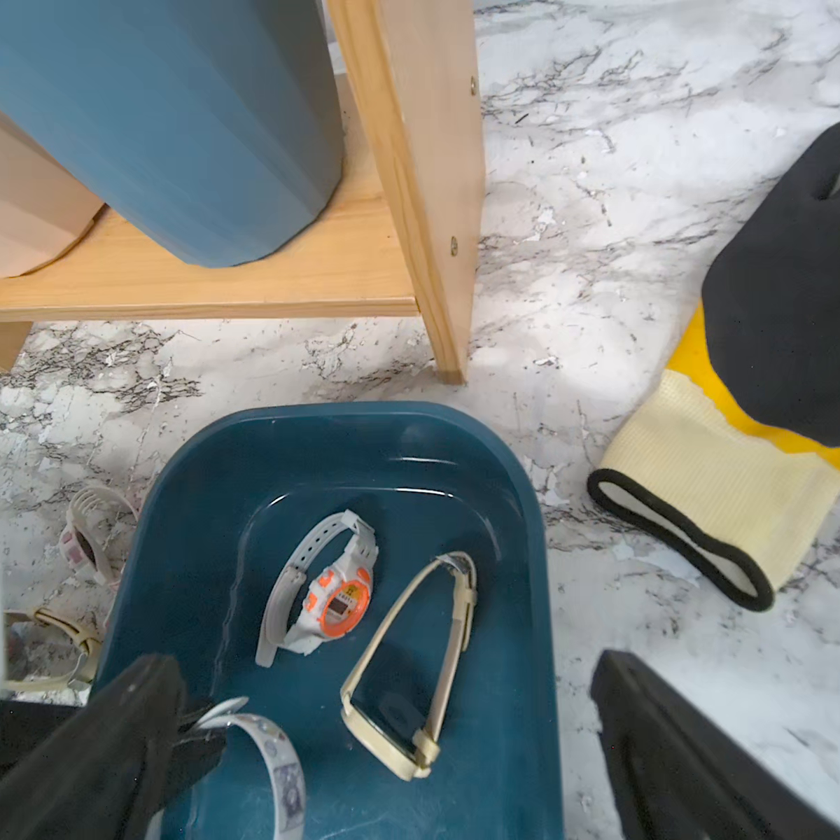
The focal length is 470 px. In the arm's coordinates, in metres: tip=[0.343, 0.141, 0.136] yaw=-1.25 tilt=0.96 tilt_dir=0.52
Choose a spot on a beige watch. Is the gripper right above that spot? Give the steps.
Beige watch: pixel (411, 765)
Spot straight below the gripper: (444, 680)
Gap right in the image ≈ -0.013 m
Gap up in the image ≈ -0.026 m
Image right, in the arm's axes = (cos(yaw), sin(yaw)) = (cos(-1.25), sin(-1.25)) = (0.315, -0.949)
Image up, in the arm's axes = (-sin(yaw), cos(yaw)) = (0.949, 0.315)
Move = gap right · image right + gap up · image up = -0.013 · (0.315, -0.949) + (-0.026) · (0.949, 0.315) = (-0.029, 0.004) m
Target = tip + move = (0.343, 0.141) + (-0.029, 0.004) = (0.314, 0.145) m
Distance to move = √((-0.029)² + 0.004²) = 0.029 m
Lined up (within 0.02 m)? 0.029 ≥ 0.02, so no
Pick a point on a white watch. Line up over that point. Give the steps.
White watch: pixel (337, 599)
Spot straight below the gripper: (444, 680)
Gap right in the image ≈ -0.042 m
Gap up in the image ≈ 0.029 m
Image right, in the arm's axes = (cos(yaw), sin(yaw)) = (cos(-1.25), sin(-1.25)) = (0.315, -0.949)
Image up, in the arm's axes = (-sin(yaw), cos(yaw)) = (0.949, 0.315)
Move = gap right · image right + gap up · image up = -0.042 · (0.315, -0.949) + 0.029 · (0.949, 0.315) = (0.014, 0.049) m
Target = tip + move = (0.343, 0.141) + (0.014, 0.049) = (0.357, 0.190) m
Distance to move = √(0.014² + 0.049²) = 0.051 m
Already lined up (within 0.02 m)? 0.051 ≥ 0.02, so no
